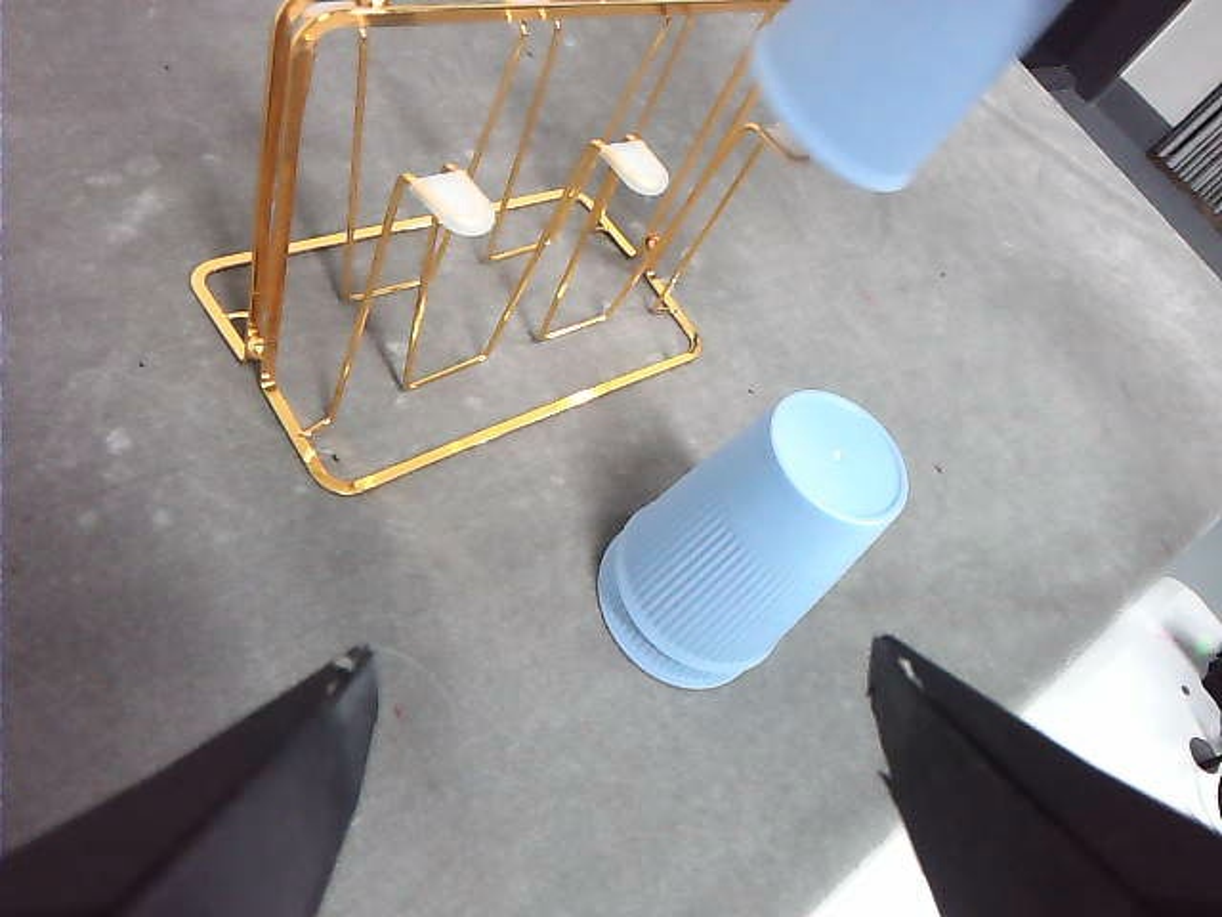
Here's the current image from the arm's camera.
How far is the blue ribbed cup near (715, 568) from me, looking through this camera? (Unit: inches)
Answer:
Around 12.6 inches.
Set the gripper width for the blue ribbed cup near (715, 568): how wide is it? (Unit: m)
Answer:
Around 0.068 metres.
